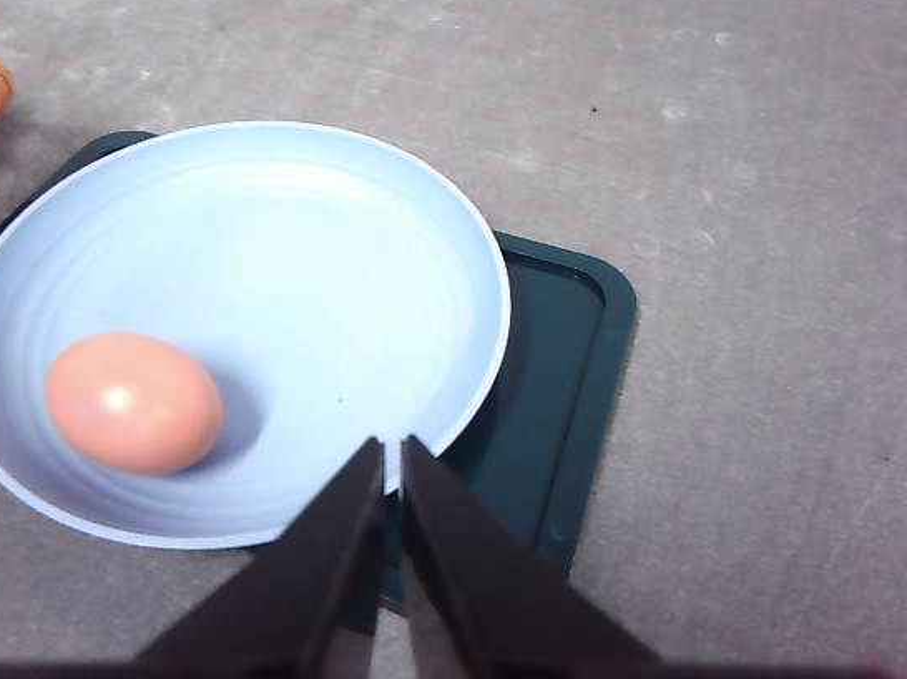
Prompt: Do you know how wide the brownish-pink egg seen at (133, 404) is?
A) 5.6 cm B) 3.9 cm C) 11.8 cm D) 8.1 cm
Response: A) 5.6 cm

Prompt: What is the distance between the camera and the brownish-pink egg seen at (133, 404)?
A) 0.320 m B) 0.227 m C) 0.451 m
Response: B) 0.227 m

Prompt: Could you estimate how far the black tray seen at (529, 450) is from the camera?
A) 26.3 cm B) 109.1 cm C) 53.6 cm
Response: A) 26.3 cm

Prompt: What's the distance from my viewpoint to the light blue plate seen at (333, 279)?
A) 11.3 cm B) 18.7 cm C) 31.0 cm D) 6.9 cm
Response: C) 31.0 cm

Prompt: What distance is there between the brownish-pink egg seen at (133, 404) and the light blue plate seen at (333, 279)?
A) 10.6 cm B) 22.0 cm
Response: A) 10.6 cm

